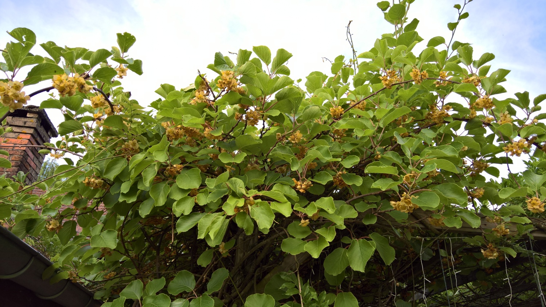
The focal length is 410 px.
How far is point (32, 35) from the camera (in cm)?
127.8
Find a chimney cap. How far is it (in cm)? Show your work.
Position in the image: (40, 114)
Endpoints: (18, 108), (58, 135)
Size in the image = √((58 − 18)² + (135 − 108)²) = 48 px
True size ≈ 47.5 cm
Depth = focal length × true size ÷ size in the image = 410 × 47.5 ÷ 48 = 405.7 cm
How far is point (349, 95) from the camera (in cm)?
170.6
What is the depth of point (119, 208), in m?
1.62
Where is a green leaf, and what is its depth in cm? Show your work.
Position in the image: (42, 72)
Endpoints: (24, 80), (60, 67)
Size in the image = √((60 − 24)² + (80 − 67)²) = 38 px
True size ≈ 11.8 cm
Depth = focal length × true size ÷ size in the image = 410 × 11.8 ÷ 38 = 127.3 cm
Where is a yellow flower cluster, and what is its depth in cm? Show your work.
Position in the image: (182, 132)
Endpoints: (161, 125), (204, 136)
Size in the image = √((204 − 161)² + (136 − 125)²) = 44 px
True size ≈ 15.6 cm
Depth = focal length × true size ÷ size in the image = 410 × 15.6 ÷ 44 = 145.4 cm
